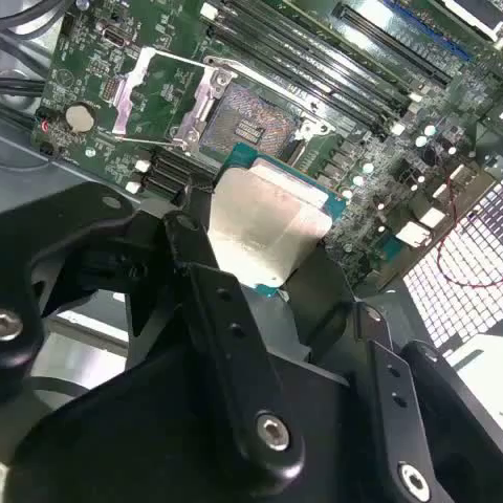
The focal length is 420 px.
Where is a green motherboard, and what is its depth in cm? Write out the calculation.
Pixel: (369, 94)
Edge pixels: (36, 144), (474, 144)
Apparent span = 474 - 36 = 438 px
True span ≈ 33.0 cm
Depth = focal length · true span / apparent span = 420 · 33.0 / 438 = 31.6 cm
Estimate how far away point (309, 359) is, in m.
0.12
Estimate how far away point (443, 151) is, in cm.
31.1
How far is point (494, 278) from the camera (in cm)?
26.0
